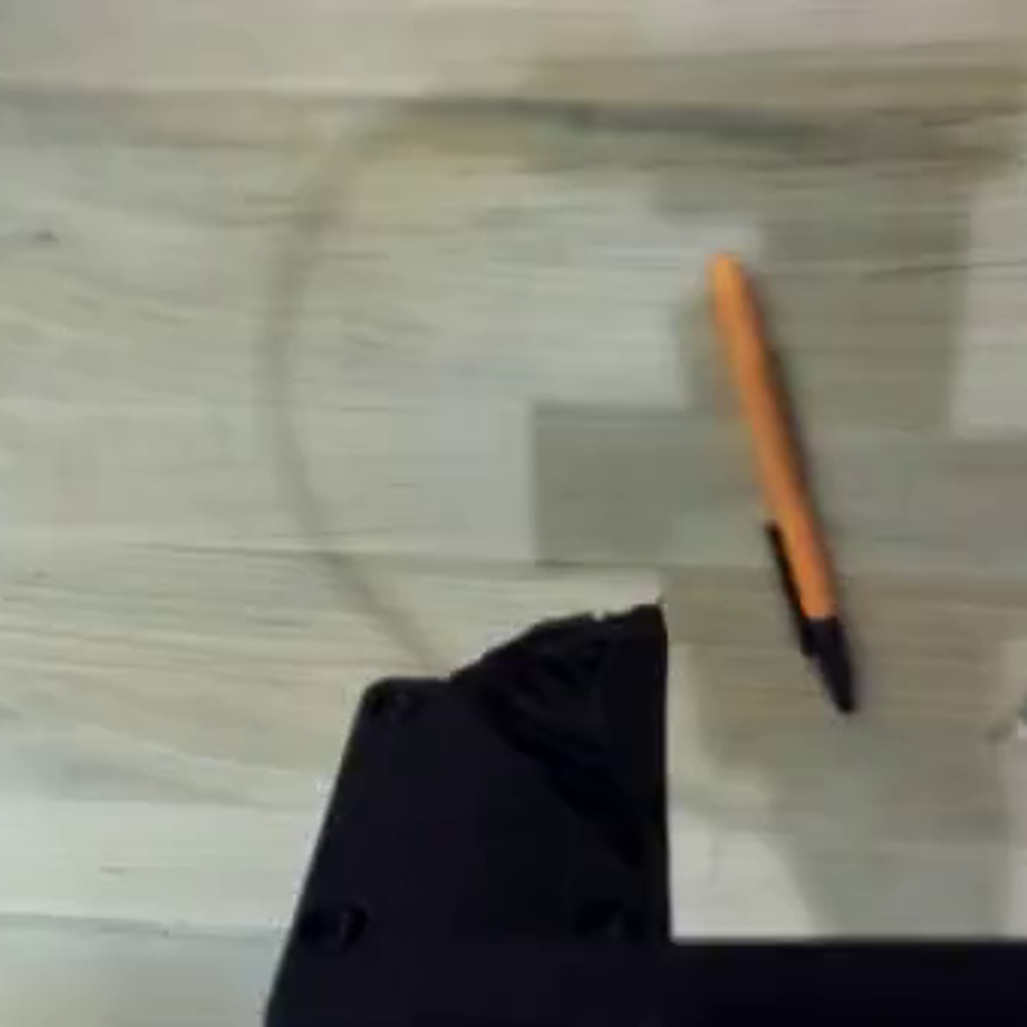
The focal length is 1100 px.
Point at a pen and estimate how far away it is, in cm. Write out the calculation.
Position in the image: (795, 545)
Opposite edges: (716, 255), (843, 712)
Size in pixels = √((843 − 716)² + (712 − 255)²) = 474 px
Actual size ≈ 14.6 cm
Distance = focal length × actual size ÷ size in pixels = 1100 × 14.6 ÷ 474 = 33.9 cm
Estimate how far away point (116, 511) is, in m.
0.351
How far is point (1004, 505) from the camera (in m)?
0.340
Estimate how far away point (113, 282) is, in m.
0.335
